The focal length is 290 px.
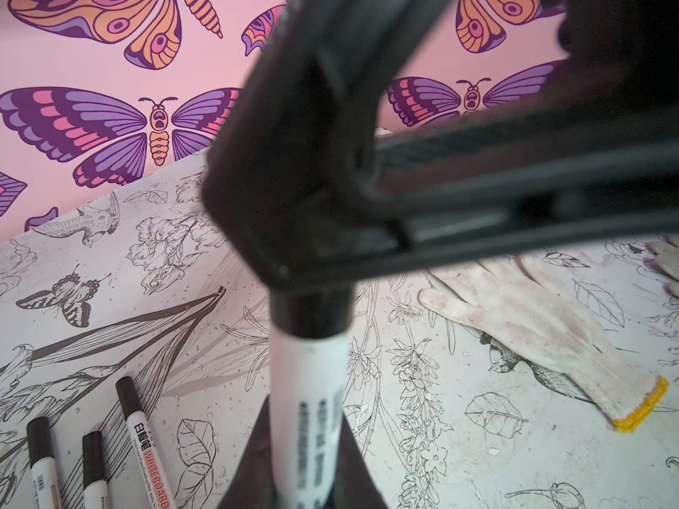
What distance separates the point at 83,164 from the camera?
37.3 cm

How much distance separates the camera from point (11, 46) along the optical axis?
0.270 meters

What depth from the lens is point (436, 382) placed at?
279mm

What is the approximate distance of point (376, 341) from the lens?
0.298 meters

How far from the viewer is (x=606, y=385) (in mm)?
289

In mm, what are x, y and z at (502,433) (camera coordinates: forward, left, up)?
(259, -131, -137)

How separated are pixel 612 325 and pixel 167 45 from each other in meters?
0.657

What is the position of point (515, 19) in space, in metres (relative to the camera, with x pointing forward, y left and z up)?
(0.453, -0.254, 0.323)

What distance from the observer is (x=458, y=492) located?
22.9cm

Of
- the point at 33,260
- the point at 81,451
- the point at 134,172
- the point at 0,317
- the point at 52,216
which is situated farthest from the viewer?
the point at 134,172

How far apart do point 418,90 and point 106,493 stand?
689mm

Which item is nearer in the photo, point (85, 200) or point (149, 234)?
point (149, 234)

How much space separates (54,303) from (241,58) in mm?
473

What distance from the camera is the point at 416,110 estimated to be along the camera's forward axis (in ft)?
1.994

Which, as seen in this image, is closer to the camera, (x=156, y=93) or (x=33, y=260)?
(x=33, y=260)

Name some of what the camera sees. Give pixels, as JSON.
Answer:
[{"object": "small black plastic cylindrical cap", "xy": [308, 314]}]

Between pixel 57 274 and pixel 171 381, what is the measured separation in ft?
0.692

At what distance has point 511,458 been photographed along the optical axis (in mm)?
248
